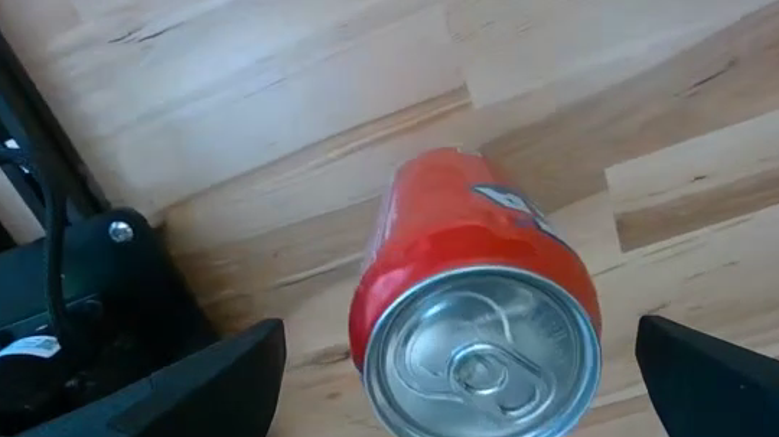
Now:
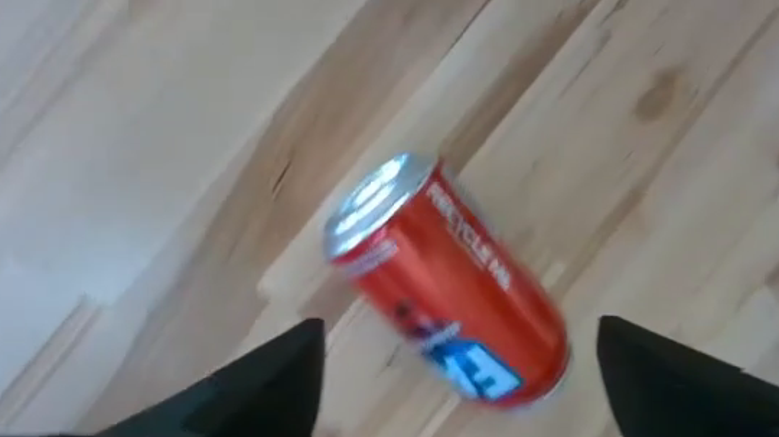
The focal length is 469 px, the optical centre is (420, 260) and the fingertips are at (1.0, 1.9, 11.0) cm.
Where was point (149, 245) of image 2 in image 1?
[548, 72]
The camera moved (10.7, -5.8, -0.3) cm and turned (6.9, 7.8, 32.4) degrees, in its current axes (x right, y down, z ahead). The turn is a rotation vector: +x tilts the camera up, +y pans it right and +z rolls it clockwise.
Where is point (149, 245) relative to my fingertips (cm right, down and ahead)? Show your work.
Match in image 1: (548, 72)
Lens distortion: small
With the camera's turn undone = (548, 72) rotated by (-6.9, -7.8, -32.4) degrees = (383, 115)
Shift in x = 383 − 149 = 234 px
Pixels from centre = 383 − 420 = -37 px
Depth = (focal length × move right − pixels from centre × move ahead) / shift = (469 × 10.7 − (-37) × (-0.3)) / 234 = (5018.3 − 11.1) / 234 = 5007.2 / 234 = 21.4 cm
Right of the camera = (x − centre x) × depth / focal length = (149 − 420) × 21.4 / 469 = -12.4 cm
Down from the camera = (y − centre y) × depth / focal length = (245 − 260) × 21.4 / 469 = -0.7 cm
Offset = (right, down, depth) − fingertips = (-12.4, -0.7, 21.4) − (1.0, 1.9, 11.0) = (-13.4, -2.6, 10.4) cm
Between the fingers? no
